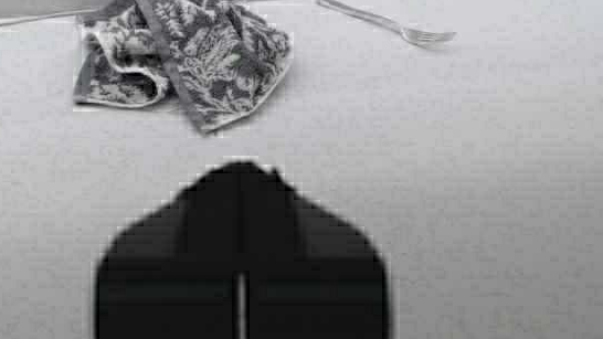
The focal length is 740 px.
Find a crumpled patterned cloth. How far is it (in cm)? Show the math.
Position in the image: (183, 54)
Endpoints: (80, 33), (279, 80)
Apparent size = √((279 − 80)² + (80 − 33)²) = 204 px
True size ≈ 21.1 cm
Depth = focal length × true size / apparent size = 740 × 21.1 / 204 = 76.5 cm
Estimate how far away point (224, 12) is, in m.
0.76
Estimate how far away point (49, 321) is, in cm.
56.5
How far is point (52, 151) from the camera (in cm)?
68.0
